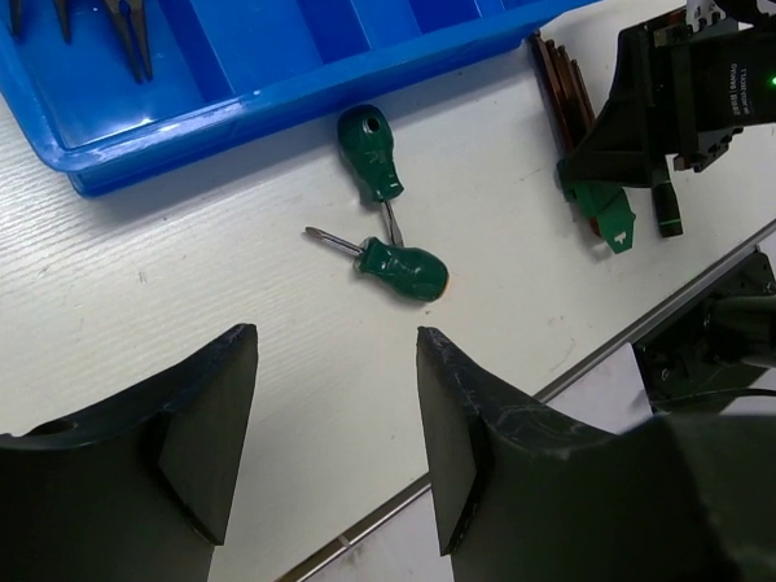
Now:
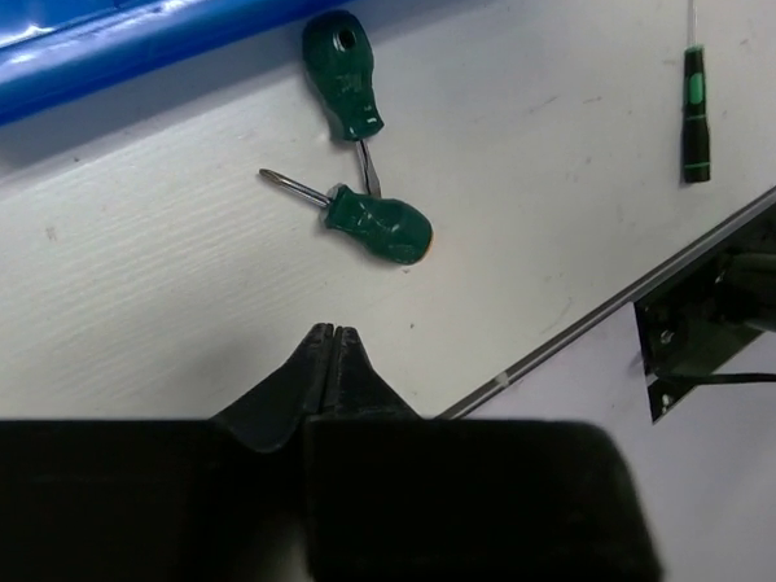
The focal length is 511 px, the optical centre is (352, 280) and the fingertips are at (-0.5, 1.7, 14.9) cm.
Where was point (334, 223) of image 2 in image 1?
[367, 268]
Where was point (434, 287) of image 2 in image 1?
[452, 326]
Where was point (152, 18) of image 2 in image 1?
[238, 106]
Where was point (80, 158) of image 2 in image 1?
[168, 217]
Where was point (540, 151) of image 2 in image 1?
[532, 211]
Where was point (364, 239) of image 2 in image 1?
[392, 280]
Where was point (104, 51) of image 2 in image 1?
[203, 128]
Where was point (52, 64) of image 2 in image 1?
[164, 138]
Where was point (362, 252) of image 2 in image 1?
[390, 293]
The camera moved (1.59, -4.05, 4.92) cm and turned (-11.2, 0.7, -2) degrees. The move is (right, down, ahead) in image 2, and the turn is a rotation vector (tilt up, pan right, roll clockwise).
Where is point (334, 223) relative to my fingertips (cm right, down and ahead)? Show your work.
Same point in image 1: (367, 268)
Lens distortion: small
Corrected for the turn = (367, 268) rotated by (11.2, -0.7, 2) degrees = (363, 167)
Disparity in y = 167 - 223 = -56 px
Pixels from centre = 167 - 280 = -113 px
Depth = (focal length * move down - pixels from centre * move ahead) / disparity = (511 * (-4.05) - (-113) * 4.92) / (-56) = (-2069.55 - (-555.96)) / (-56) = -1513.59 / (-56) = 27.0 cm
Right of the camera = (x - centre x) * depth / focal length = (334 - 352) * 27.0 / 511 = -1.0 cm
Down from the camera = (y - centre y) * depth / focal length = (223 - 280) * 27.0 / 511 = -3.0 cm
From the fingertips = (right, down, depth) - fingertips = (-1.0, -3.0, 27.0) - (-0.5, 1.7, 14.9) = (-0.5, -4.7, 12.1) cm
Would the fingertips close on that exact spot? no
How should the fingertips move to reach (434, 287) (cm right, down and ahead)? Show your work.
Same point in image 1: (452, 326)
Lens distortion: small
Corrected for the turn = (452, 326) rotated by (11.2, -0.7, 2) degrees = (446, 229)
Disparity in y = 229 - 287 = -58 px
Pixels from centre = 229 - 280 = -51 px
Depth = (focal length * move down - pixels from centre * move ahead) / disparity = (511 * (-4.05) - (-51) * 4.92) / (-58) = (-2069.55 - (-250.92)) / (-58) = -1818.63 / (-58) = 31.4 cm
Right of the camera = (x - centre x) * depth / focal length = (434 - 352) * 31.4 / 511 = 5.0 cm
Down from the camera = (y - centre y) * depth / focal length = (287 - 280) * 31.4 / 511 = 0.4 cm
From the fingertips = (right, down, depth) - fingertips = (5.0, 0.4, 31.4) - (-0.5, 1.7, 14.9) = (5.5, -1.3, 16.5) cm
Would the fingertips close on that exact spot? no
